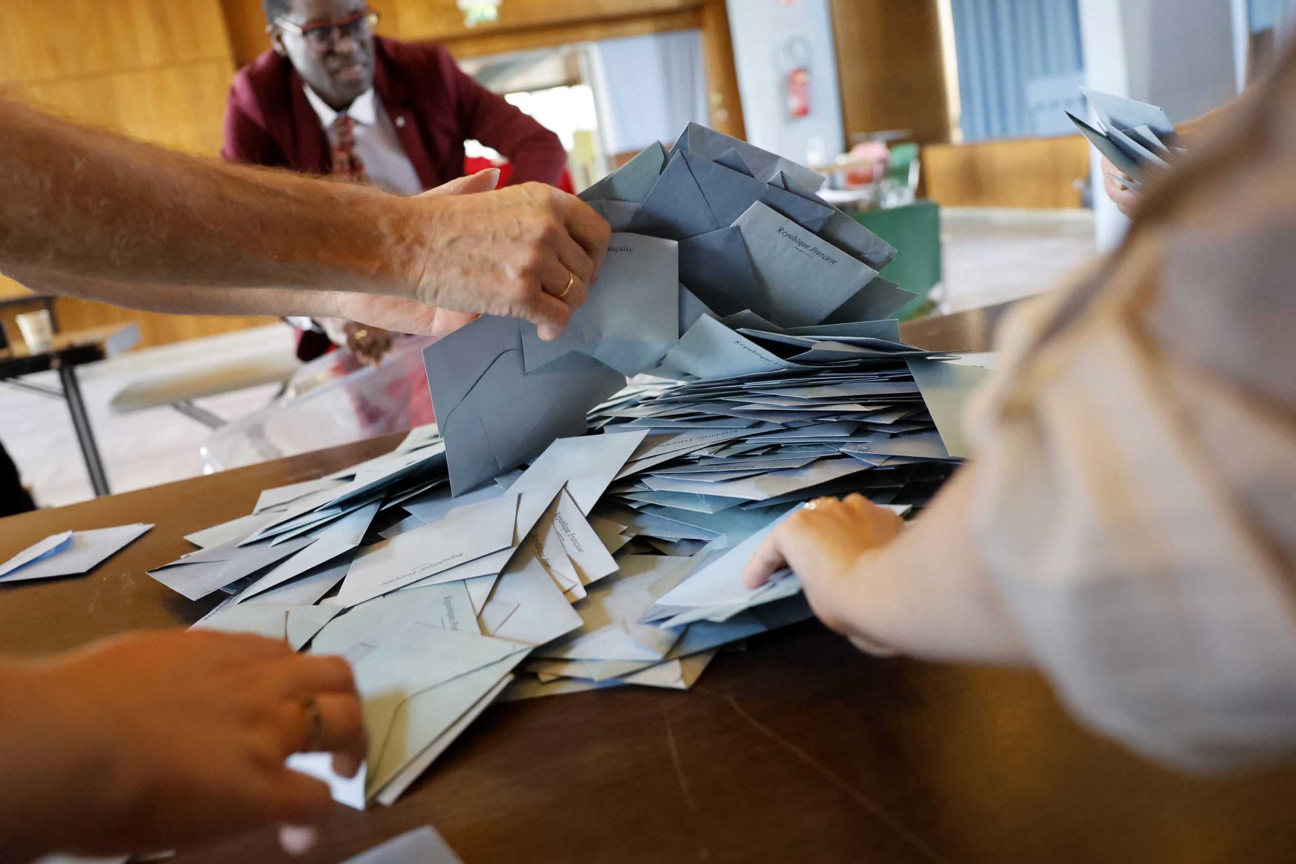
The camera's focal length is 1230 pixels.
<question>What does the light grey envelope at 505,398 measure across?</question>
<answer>12.3 cm</answer>
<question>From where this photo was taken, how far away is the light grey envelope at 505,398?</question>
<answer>78.8 cm</answer>
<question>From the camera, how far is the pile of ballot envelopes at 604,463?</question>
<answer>75.8 cm</answer>
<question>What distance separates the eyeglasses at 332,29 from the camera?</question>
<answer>161.5 cm</answer>
